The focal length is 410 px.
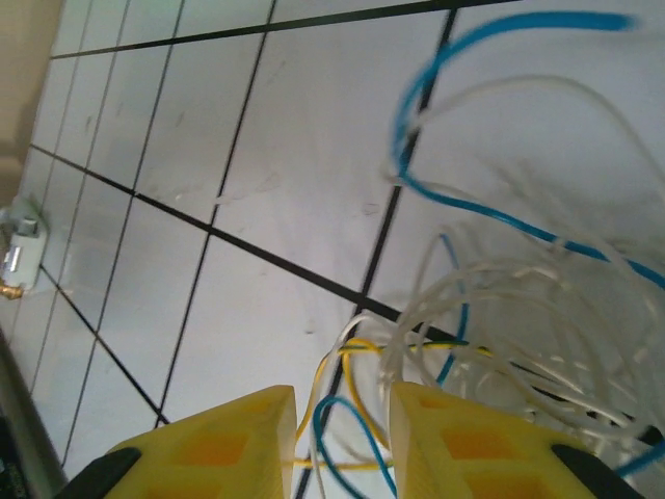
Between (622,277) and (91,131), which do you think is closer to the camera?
(622,277)

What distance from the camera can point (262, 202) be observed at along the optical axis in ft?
0.588

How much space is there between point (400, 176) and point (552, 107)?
0.154 feet

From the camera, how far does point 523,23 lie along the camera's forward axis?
0.375 feet

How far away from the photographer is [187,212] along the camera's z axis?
0.219 m

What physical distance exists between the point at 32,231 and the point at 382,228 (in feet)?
1.229

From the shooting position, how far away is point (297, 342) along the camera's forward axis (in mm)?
154

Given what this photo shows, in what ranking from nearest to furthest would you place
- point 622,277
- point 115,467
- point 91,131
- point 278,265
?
point 115,467 < point 622,277 < point 278,265 < point 91,131

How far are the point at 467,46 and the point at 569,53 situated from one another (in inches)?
1.20

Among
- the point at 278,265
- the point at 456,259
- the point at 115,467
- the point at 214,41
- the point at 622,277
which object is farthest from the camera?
the point at 214,41

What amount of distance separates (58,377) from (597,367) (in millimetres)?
358

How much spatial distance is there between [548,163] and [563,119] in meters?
0.012

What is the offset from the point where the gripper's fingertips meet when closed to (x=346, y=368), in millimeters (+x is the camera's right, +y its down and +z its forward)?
(3, 4, 45)

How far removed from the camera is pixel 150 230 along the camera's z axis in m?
0.245

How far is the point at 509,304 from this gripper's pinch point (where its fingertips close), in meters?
0.051

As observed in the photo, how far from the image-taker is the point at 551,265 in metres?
0.102

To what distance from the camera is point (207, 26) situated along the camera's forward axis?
23.3 centimetres

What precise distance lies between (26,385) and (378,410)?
0.377 metres

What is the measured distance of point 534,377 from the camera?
3.90 inches

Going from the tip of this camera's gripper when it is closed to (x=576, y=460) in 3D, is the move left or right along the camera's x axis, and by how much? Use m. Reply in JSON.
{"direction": "right", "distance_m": 0.033}

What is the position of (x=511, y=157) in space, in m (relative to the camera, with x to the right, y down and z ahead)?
(0.049, -0.026, 0.112)

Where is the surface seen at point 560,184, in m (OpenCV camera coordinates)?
(0.058, -0.017, 0.103)

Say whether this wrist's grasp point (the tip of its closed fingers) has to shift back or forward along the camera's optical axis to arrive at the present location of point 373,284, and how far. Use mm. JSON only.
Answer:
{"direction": "forward", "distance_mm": 43}

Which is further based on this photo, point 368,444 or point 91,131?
point 91,131

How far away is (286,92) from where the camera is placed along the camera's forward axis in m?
0.178

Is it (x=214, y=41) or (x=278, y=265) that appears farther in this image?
(x=214, y=41)

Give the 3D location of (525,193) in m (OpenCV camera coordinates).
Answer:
(0.051, -0.016, 0.108)
